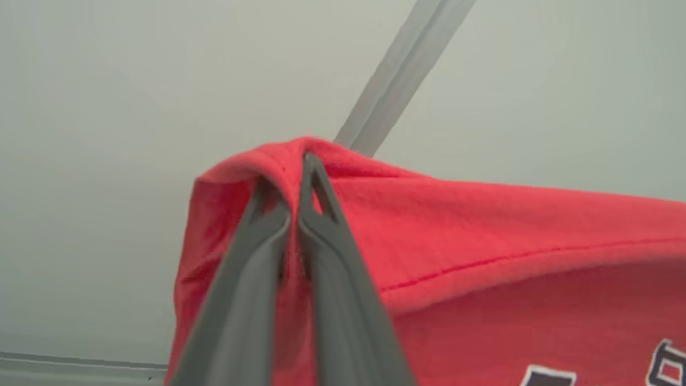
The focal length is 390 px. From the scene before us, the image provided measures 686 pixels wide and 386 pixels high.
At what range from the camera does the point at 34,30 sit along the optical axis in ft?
0.872

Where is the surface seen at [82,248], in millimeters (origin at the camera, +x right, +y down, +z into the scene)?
(-326, 74, 449)

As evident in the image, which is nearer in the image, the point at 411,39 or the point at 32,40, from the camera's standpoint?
the point at 32,40

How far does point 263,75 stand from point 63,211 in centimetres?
27.8

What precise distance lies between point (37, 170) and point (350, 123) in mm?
359

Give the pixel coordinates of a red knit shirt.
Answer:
(523, 253)

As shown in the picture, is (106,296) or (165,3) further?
(106,296)

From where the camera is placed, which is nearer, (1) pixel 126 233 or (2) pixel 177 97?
(2) pixel 177 97

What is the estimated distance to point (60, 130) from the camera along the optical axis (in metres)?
0.333

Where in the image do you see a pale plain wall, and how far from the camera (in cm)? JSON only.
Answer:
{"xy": [12, 71], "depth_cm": 27.8}

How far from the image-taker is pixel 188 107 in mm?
378

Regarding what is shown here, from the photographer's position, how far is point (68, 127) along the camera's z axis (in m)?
0.336

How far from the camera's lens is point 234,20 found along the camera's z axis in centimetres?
33.6

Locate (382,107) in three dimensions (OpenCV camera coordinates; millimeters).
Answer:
(49, -107, 489)

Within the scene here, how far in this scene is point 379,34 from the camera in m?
0.417

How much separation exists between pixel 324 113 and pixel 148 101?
0.666 ft

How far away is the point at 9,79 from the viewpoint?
0.923 ft

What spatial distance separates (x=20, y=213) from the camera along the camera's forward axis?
0.377m

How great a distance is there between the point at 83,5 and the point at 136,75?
7.6 centimetres
